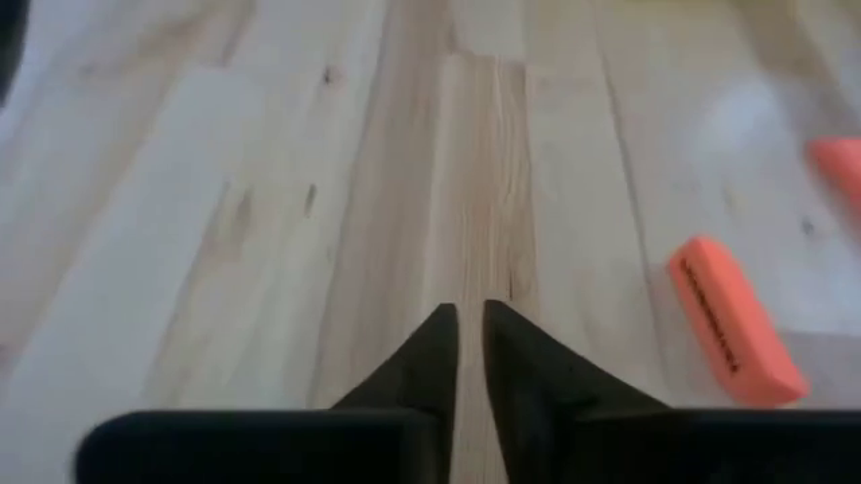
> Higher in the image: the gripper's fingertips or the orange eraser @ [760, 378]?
the gripper's fingertips
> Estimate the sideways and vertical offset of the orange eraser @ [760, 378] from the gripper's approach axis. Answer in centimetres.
10.1 right; 3.7 down
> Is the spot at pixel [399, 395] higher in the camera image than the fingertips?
no
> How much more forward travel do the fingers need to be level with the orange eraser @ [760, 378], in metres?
0.026
